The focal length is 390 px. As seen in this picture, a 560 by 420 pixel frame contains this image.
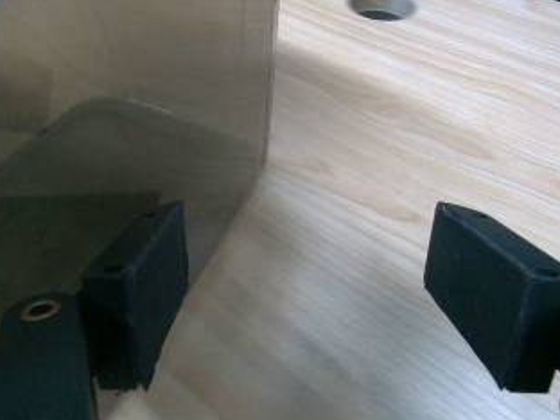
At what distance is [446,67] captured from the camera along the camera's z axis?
0.245 m

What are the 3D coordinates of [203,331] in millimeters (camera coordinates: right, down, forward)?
(-28, 45, 143)

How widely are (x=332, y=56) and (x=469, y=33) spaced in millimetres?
100

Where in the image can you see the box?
(70, 131)

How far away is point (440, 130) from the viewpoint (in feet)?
0.688

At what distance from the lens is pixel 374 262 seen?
0.529ft

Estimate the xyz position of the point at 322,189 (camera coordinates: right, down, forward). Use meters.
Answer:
(0.020, -0.010, 0.184)

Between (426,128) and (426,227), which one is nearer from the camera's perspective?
(426,227)

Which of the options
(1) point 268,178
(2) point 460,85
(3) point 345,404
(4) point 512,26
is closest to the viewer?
(3) point 345,404

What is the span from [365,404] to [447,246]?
0.217ft

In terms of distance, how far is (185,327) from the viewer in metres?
0.144

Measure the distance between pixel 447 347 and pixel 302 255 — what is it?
6.3cm

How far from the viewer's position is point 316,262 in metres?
0.161

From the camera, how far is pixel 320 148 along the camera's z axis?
0.201m

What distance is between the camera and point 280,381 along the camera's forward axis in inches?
5.24

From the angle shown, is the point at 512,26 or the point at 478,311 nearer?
the point at 478,311

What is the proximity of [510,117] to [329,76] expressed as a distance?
10.3cm

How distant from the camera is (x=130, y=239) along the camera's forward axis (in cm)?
7.8
